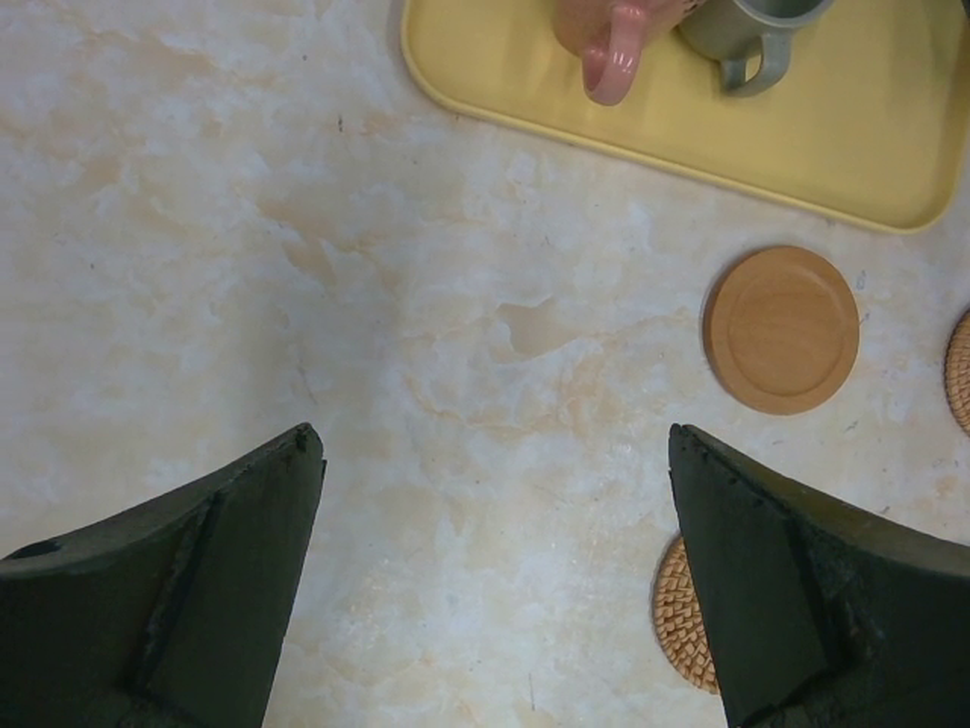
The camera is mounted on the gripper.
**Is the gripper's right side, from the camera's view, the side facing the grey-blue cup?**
yes

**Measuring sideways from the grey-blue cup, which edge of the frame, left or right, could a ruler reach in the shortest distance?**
right

